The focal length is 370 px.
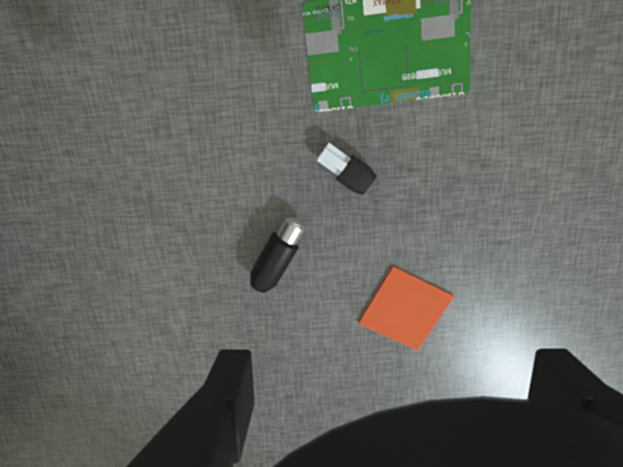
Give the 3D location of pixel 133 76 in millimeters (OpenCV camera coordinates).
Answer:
(-96, -85, 201)

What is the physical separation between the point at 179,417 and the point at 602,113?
0.25m

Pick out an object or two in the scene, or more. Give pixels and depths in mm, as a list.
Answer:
- card [386,51]: 193 mm
- tile [405,308]: 236 mm
- plug [348,169]: 200 mm

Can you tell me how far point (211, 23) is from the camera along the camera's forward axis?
0.19 metres

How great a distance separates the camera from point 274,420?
0.879 feet

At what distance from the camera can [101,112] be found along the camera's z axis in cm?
20.7

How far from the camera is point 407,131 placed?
0.21m

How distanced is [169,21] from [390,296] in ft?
0.66

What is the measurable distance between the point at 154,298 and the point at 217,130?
0.12 m

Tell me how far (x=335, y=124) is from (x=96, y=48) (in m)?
0.13

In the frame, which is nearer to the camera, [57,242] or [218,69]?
[218,69]

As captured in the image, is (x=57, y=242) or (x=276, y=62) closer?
(x=276, y=62)

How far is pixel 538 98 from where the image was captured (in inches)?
7.81

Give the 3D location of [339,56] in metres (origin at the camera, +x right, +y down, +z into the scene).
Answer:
(0.015, -0.094, 0.195)

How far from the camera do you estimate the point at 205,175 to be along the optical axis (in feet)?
0.71

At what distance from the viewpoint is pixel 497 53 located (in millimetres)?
193

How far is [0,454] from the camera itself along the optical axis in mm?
283
